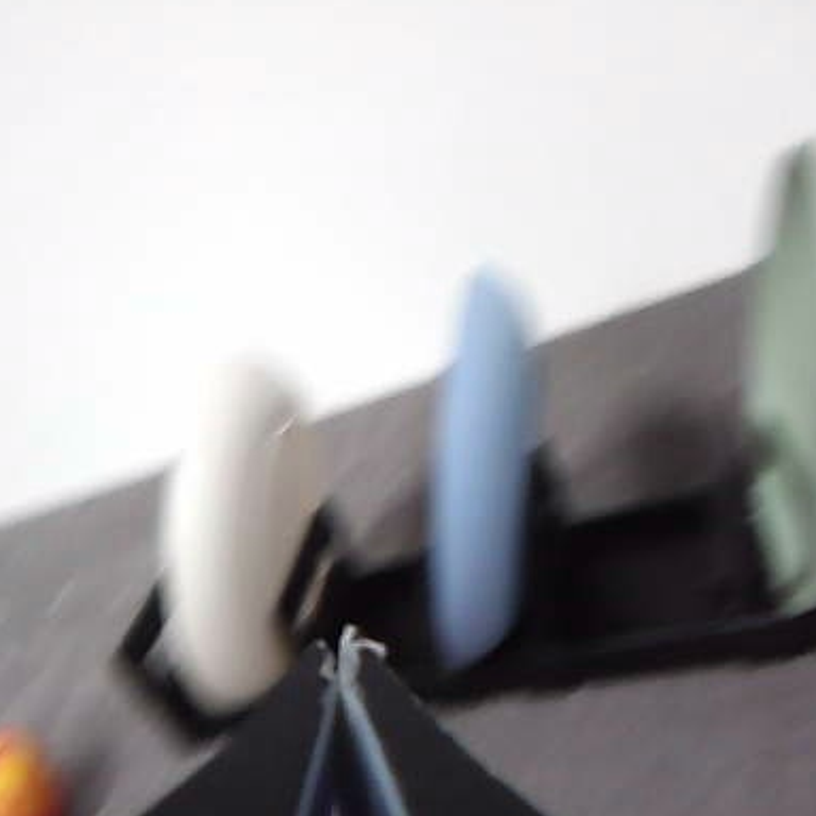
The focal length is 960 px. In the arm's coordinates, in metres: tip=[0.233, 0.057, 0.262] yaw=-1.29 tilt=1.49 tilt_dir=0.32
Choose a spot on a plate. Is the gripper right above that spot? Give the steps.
Plate: pixel (236, 530)
Going straight down, the gripper lands: below the image
Error right in the image ~ -0.104 m
Error up in the image ~ 0.282 m
Image right, in the arm's axes = (cos(yaw), sin(yaw)) = (cos(-1.29), sin(-1.29)) = (0.277, -0.961)
Image up, in the arm's axes = (-sin(yaw), cos(yaw)) = (0.961, 0.277)
Move = error right * image right + error up * image up = -0.104 * (0.277, -0.961) + 0.282 * (0.961, 0.277) = (0.242, 0.178) m
New position = tip + move = (0.233, 0.057) + (0.242, 0.178) = (0.475, 0.235) m
Length of the move = sqrt(0.242**2 + 0.178**2) = 0.300 m
Lined up (within 0.02 m)? 0.300 >= 0.02, so no
